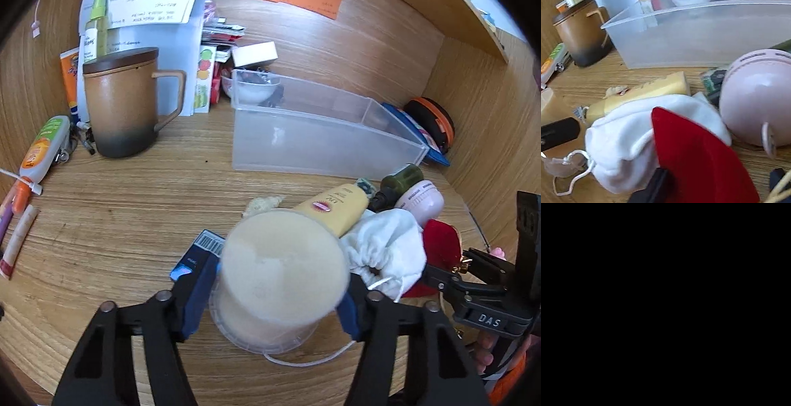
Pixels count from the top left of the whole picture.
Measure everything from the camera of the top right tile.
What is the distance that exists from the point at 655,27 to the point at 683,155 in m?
0.16

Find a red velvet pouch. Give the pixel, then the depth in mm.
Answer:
[701,171], 88 mm

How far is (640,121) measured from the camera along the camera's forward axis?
115 millimetres

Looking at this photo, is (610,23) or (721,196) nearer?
(721,196)

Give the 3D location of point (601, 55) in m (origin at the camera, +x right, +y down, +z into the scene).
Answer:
(-0.122, -0.084, 0.362)

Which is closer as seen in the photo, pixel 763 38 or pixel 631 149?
pixel 631 149

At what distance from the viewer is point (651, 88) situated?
18.0 cm

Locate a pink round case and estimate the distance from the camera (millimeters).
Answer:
(766, 103), 95 millimeters

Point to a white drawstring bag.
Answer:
(628, 140)

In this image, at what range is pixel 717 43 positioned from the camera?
0.621 feet

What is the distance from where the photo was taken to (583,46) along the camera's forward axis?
13.30 inches

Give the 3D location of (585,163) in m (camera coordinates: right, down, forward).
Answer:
(-0.077, 0.054, 0.176)

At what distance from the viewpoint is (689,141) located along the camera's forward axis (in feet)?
0.30

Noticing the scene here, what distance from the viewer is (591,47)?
0.34 meters

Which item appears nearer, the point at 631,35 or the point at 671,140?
the point at 671,140

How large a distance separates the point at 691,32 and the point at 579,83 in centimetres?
22.2

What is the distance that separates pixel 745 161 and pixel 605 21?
0.29 metres

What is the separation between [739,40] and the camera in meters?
0.17

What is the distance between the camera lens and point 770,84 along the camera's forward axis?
0.306ft

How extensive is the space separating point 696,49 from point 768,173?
0.14 m
